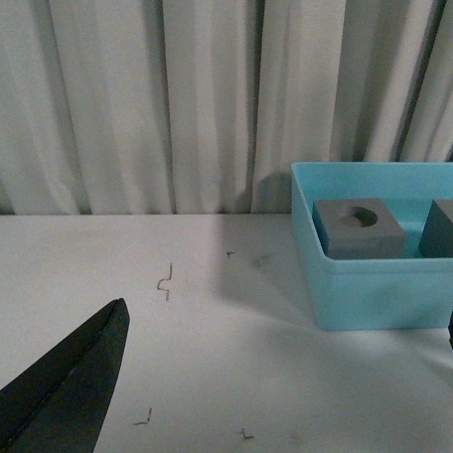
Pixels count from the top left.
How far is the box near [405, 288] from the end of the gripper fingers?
~339 mm.

